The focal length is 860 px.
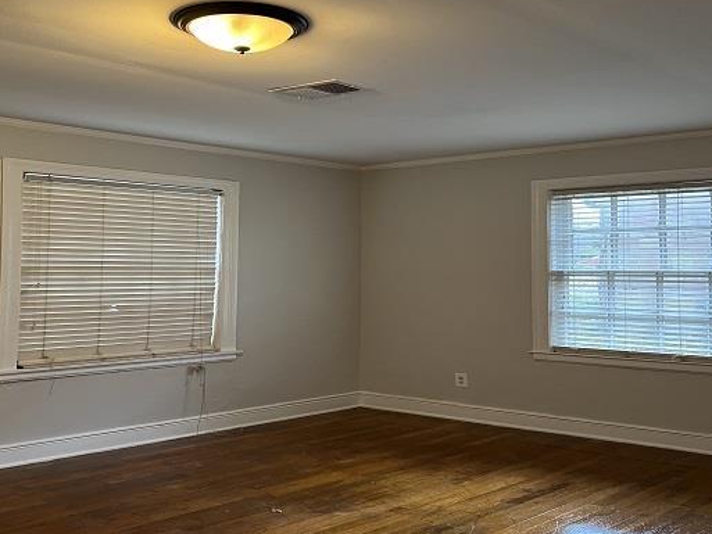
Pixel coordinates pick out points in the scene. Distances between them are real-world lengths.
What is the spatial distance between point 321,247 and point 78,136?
234cm

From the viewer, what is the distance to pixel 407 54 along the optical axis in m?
3.82

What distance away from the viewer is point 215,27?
325cm

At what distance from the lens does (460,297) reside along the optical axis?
7.01m

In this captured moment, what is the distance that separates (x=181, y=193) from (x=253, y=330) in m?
1.25

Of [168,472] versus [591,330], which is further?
[591,330]

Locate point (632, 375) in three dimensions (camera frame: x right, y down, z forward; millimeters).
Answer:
(1949, 764, 6025)

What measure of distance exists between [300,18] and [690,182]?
3498 millimetres

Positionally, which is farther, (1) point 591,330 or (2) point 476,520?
(1) point 591,330

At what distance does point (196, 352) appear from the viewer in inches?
253

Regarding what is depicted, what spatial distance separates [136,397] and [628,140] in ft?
12.8

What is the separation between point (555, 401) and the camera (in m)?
6.44

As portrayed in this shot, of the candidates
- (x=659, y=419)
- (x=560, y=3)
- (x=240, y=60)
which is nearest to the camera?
(x=560, y=3)

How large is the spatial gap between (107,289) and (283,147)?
1.68 m

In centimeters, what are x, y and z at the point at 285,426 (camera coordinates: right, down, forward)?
(-55, 124, 671)

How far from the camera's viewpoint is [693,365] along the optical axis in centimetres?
573

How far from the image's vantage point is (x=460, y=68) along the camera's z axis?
4052mm

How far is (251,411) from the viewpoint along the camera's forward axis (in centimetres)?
679

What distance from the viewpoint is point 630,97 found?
15.2 feet

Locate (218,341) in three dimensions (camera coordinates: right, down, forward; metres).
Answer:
(-1.05, 0.57, 6.58)

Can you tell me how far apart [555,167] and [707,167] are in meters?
1.13

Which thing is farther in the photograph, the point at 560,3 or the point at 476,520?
the point at 476,520

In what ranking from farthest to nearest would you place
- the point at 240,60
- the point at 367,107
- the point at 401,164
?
the point at 401,164
the point at 367,107
the point at 240,60
